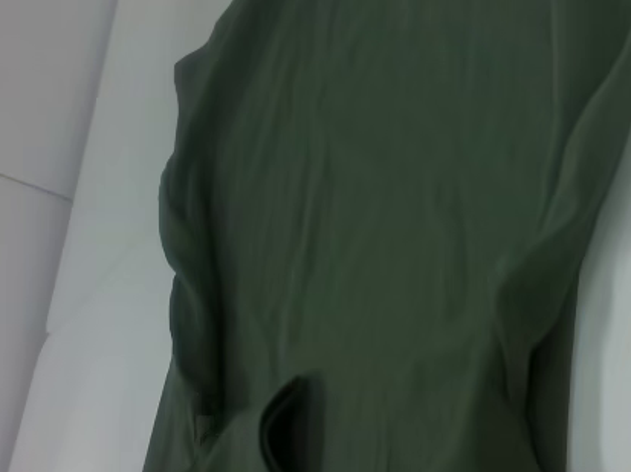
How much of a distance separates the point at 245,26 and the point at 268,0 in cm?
2.5

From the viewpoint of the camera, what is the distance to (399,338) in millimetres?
379

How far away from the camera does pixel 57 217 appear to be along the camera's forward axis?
1.107 metres

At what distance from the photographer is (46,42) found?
3.882ft

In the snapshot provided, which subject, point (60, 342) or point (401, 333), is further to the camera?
point (60, 342)

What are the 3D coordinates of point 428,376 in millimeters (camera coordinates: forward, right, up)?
(351, 43, -54)

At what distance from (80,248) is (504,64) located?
0.708m

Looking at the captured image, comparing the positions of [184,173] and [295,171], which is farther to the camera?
[184,173]

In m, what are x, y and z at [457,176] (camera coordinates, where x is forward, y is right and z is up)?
(0.380, 0.058, 0.025)

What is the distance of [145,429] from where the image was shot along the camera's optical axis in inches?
24.52

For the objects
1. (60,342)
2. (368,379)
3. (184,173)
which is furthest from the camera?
(60,342)

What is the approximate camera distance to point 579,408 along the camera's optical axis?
0.279m

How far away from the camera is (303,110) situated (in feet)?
1.809

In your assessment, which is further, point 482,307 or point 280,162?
point 280,162

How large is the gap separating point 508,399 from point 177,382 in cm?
29.6

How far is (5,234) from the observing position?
3.487ft

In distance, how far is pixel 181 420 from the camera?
53.6 centimetres

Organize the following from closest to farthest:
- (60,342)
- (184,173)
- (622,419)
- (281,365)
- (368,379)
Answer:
(622,419)
(368,379)
(281,365)
(184,173)
(60,342)

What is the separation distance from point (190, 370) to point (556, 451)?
29.8 cm

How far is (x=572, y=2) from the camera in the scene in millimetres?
334

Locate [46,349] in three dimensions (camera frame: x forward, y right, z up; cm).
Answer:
(97.9, -28.1, -11.9)

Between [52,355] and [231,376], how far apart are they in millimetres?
480

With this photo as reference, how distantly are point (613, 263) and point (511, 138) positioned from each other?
3.33 inches
